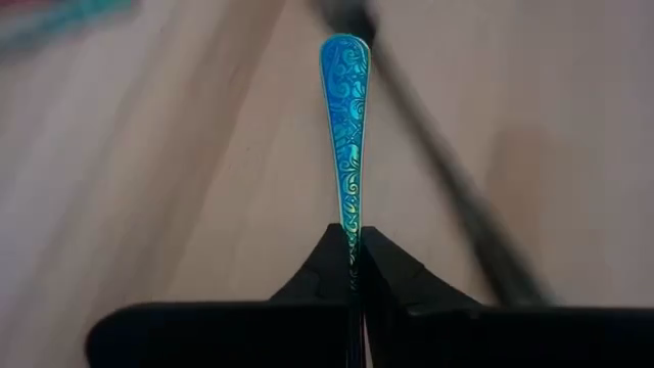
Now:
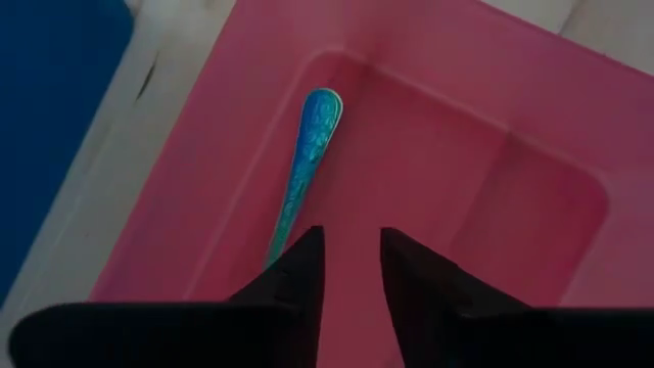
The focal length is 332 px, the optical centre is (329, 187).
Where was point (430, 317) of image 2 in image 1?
on the gripper
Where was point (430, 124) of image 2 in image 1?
out of view
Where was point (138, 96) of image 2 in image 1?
out of view
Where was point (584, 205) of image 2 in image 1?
out of view
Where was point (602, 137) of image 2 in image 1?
out of view
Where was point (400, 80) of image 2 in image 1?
out of view
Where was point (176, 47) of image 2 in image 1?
out of view
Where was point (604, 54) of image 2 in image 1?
out of view
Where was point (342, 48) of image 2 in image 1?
out of view
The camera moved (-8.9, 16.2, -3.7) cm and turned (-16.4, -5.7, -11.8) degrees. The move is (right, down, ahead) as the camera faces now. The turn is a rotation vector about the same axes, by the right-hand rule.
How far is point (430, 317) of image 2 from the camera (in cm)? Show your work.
Match in image 1: it moves with the camera, so can't triangulate
Depth ≈ 7.0 cm
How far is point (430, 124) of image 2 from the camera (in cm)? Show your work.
Match in image 1: out of view, so can't triangulate
Depth ≈ 16.9 cm
